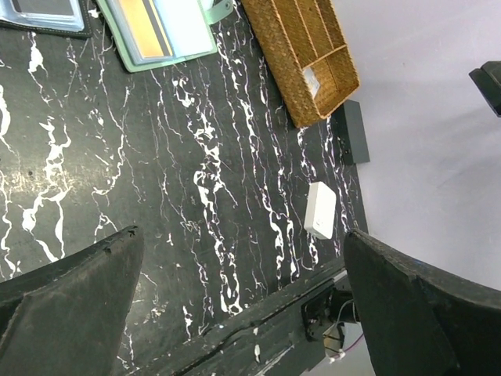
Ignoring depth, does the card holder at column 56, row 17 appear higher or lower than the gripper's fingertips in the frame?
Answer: higher
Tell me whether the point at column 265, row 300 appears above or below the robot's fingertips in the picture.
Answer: below
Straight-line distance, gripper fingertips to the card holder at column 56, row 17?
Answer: ~34.0 centimeters
